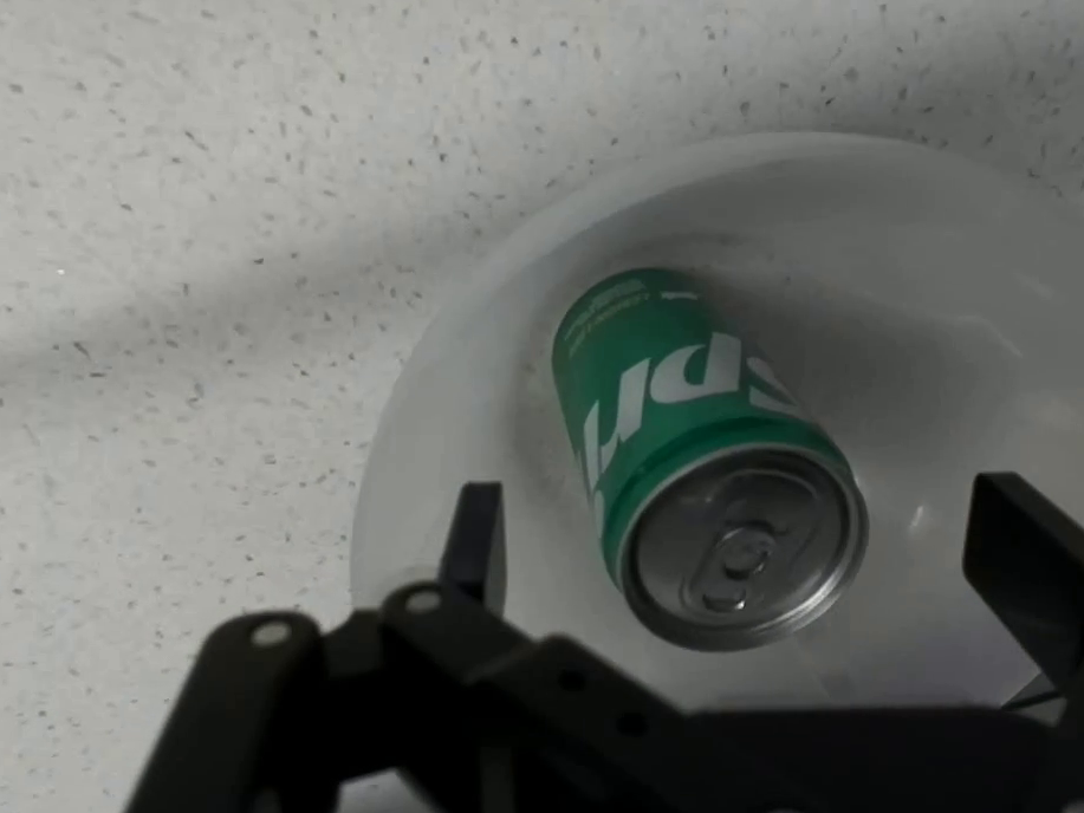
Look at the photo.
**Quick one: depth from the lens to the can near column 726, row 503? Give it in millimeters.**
About 176 mm.

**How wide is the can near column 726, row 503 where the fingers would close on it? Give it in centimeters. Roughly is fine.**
About 5 cm.

